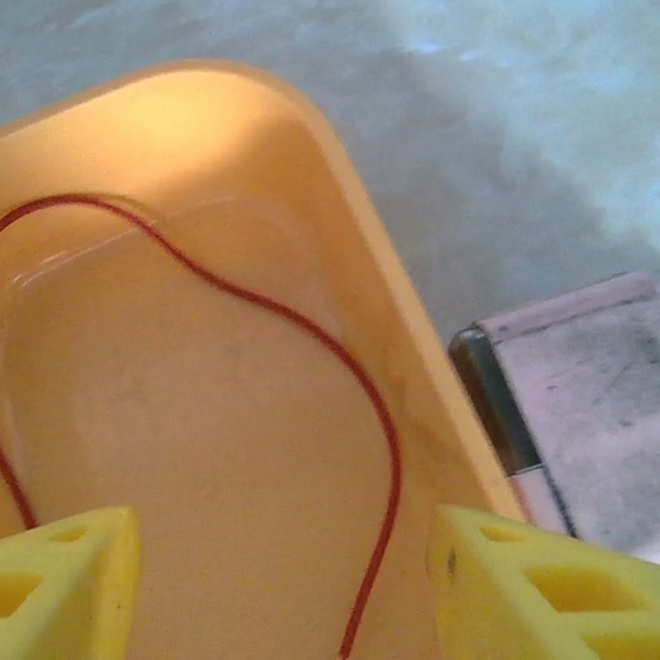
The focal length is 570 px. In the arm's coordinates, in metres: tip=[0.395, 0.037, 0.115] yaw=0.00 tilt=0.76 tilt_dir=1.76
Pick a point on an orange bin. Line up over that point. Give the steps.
Orange bin: at (179, 458)
Going straight down, the gripper lands at: (335, 513)
Offset right in the picture ≈ -0.054 m
Offset up in the picture ≈ 0.019 m
Picture right, in the arm's axes = (cos(yaw), sin(yaw)) = (cos(0.00), sin(0.00)) = (1.000, 0.000)
Picture up, in the arm's axes = (-sin(yaw), cos(yaw)) = (0.000, 1.000)
Move = offset right × picture right + offset up × picture up = -0.054 × (1.000, 0.000) + 0.019 × (0.000, 1.000) = (-0.054, 0.019) m
New position = tip + move = (0.395, 0.037) + (-0.054, 0.019) = (0.341, 0.056) m
Length of the move = √((-0.054)² + 0.019²) = 0.057 m
Already lined up (within 0.02 m)? 0.057 ≥ 0.02, so no
